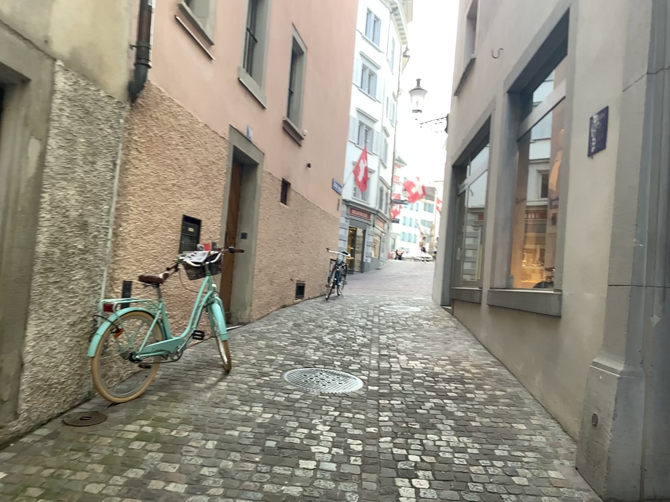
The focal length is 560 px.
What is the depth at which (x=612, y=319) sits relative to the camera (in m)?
3.14

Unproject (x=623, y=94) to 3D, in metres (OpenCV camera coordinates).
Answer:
(1.75, -0.94, 3.34)

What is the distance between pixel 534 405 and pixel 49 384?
11.2 feet

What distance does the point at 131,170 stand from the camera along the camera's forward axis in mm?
4234

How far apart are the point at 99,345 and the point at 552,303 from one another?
3429 millimetres

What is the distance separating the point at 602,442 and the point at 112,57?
390 cm

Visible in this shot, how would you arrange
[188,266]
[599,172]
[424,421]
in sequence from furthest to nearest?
[188,266], [424,421], [599,172]

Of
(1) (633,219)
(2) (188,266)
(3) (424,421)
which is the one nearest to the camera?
(1) (633,219)

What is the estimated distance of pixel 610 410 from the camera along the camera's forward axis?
9.66ft

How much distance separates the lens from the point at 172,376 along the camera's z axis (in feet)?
14.9

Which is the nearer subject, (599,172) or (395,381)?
(599,172)

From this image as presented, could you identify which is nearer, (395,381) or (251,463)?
(251,463)

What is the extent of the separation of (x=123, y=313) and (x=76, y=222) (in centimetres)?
72

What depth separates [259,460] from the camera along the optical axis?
309cm

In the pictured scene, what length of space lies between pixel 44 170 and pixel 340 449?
2368mm

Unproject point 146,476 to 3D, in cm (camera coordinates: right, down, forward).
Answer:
(-92, 113, 281)

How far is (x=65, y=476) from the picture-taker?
2.74 metres

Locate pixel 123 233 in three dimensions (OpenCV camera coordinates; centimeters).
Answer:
(-156, -14, 422)

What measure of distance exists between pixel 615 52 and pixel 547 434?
2.50 meters

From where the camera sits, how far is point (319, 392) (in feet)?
14.5

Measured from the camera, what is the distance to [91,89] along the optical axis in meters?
3.64

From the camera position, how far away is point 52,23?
3.19m

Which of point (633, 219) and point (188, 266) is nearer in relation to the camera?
point (633, 219)
